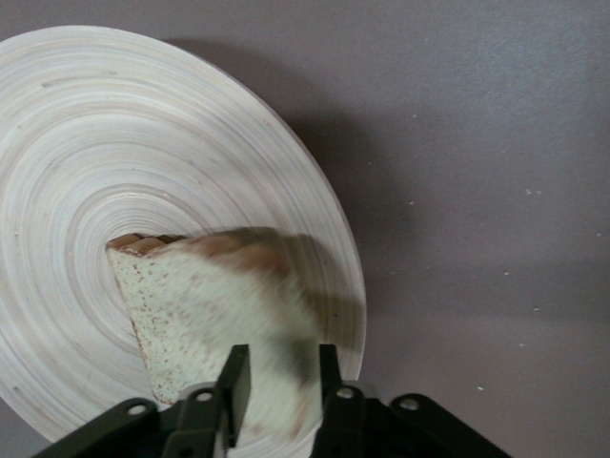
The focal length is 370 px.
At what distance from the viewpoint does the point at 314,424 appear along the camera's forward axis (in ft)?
0.62

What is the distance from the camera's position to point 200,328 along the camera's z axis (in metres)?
0.19

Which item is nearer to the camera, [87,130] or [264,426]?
[264,426]

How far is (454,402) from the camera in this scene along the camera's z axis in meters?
0.24

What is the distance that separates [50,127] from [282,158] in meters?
0.15

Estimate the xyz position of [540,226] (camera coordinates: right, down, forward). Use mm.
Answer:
(125, -2, 196)

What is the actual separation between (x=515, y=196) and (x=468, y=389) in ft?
0.42

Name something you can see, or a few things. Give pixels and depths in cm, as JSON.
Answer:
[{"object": "toast", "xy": [210, 306], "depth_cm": 18.7}, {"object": "plate", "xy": [87, 154], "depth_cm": 22.2}]

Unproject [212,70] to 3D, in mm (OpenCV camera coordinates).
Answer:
(-43, -73, 166)

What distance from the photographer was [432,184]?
202 millimetres

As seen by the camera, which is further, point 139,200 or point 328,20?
point 139,200

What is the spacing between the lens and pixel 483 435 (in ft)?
0.80

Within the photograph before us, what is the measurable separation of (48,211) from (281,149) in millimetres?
180

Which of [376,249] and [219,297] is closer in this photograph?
[219,297]

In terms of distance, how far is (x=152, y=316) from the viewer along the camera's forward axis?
0.683 ft

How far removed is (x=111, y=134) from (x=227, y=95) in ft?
0.28

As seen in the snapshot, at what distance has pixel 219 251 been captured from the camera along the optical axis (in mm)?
185

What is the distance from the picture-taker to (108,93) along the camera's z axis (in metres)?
0.20
